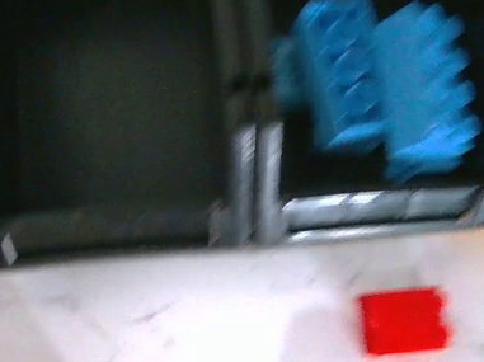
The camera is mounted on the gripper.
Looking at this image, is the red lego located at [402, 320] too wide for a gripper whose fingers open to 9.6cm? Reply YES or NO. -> NO
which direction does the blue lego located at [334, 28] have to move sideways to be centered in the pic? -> Left
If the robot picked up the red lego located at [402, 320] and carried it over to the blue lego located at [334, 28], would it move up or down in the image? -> Up
